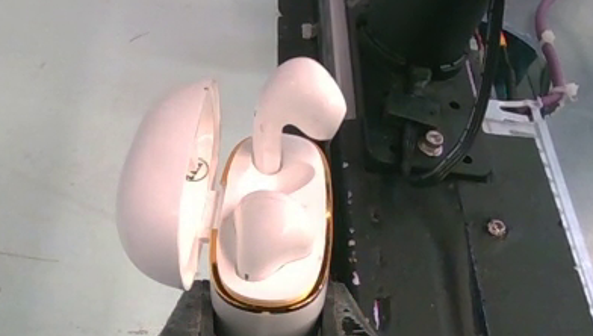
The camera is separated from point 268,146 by 5 in.
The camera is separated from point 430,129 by 14 in.
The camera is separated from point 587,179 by 15 in.
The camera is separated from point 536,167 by 14 in.
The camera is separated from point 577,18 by 19 in.
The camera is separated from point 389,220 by 13 in.
